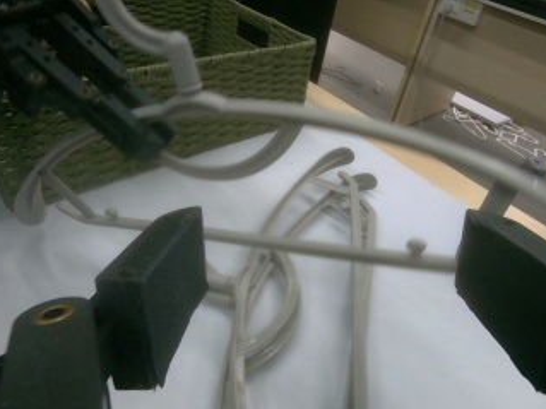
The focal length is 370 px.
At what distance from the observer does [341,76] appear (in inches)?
94.40

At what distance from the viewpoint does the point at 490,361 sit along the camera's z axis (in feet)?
0.984

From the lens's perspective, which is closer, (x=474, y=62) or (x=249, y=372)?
(x=249, y=372)

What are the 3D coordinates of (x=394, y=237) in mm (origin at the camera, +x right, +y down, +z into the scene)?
(133, 36, 400)

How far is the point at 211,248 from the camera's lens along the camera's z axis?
363mm

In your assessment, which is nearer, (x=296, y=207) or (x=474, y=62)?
(x=296, y=207)

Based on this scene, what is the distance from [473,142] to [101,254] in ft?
6.803

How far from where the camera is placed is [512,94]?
1455 millimetres

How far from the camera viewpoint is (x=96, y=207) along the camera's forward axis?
0.384 metres

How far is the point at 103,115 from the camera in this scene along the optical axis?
21.2cm

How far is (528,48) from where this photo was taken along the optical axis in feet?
4.395

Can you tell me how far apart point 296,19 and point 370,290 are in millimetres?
914

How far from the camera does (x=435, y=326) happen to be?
321 millimetres

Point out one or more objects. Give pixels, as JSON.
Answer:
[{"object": "basket", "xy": [228, 50]}, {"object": "lifted hanger", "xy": [380, 127]}]

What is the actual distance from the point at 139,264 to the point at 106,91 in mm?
200

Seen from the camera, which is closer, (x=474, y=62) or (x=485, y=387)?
(x=485, y=387)

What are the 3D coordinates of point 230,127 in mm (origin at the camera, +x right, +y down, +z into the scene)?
(-53, -98, 477)

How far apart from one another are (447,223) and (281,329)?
25.1cm
